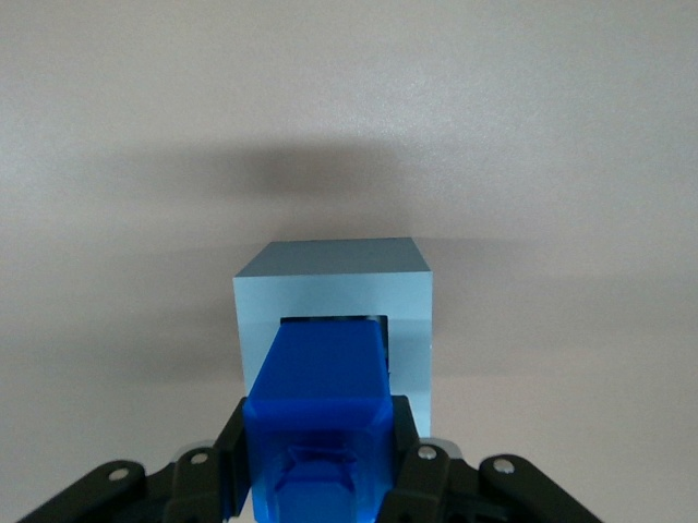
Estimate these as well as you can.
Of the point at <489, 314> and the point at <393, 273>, the point at <489, 314> is lower.
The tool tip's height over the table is 127 mm.
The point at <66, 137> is 0 mm above the table.
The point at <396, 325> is 81 mm above the table.
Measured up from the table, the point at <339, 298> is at 80 mm.
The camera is 265 mm above the table.
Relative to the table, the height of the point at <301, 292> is 81 mm.
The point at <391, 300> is 80 mm above the table.
